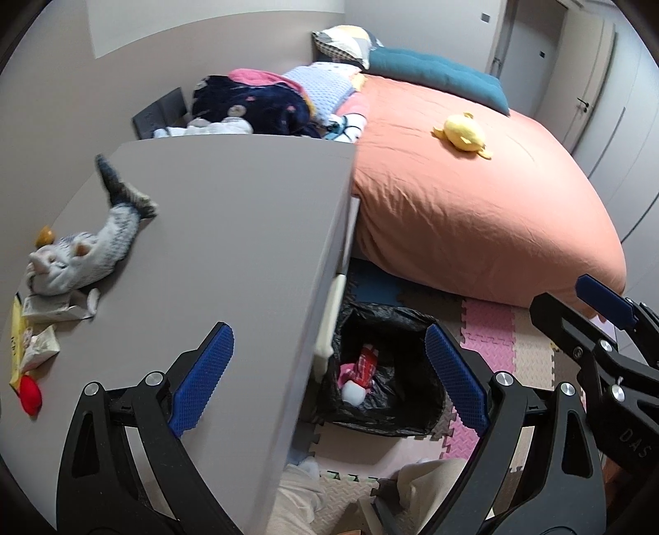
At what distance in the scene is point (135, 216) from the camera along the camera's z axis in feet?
0.62

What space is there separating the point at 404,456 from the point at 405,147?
3.570 ft

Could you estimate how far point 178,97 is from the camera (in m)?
0.45

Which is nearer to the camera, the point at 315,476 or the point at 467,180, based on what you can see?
the point at 315,476

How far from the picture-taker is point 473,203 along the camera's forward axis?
2.277 feet

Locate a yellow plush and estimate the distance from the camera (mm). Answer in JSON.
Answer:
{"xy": [463, 130], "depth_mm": 789}

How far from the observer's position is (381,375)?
2.614 ft

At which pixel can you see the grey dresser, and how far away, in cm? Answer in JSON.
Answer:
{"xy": [231, 255], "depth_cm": 20.8}

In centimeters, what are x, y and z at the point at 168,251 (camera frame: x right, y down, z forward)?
(-15.7, -1.1, 20.8)

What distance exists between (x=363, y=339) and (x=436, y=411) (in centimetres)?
34.8

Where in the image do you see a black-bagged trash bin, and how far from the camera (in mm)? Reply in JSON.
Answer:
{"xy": [387, 371], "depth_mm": 807}

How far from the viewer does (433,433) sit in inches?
27.68

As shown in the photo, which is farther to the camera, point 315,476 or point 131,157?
point 315,476

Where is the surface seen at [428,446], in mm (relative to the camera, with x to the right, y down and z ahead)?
(342, 650, 677)

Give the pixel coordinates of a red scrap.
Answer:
(31, 395)

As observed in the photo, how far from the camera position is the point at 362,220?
0.78 meters

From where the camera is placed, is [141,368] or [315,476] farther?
[315,476]

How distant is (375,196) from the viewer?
2.341 ft

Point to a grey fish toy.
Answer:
(91, 247)

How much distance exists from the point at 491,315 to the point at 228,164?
1.13m

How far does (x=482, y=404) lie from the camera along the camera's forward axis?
0.193ft

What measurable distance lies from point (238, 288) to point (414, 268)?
0.79 metres

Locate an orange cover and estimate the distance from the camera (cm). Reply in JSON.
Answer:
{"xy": [474, 198], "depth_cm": 70.2}
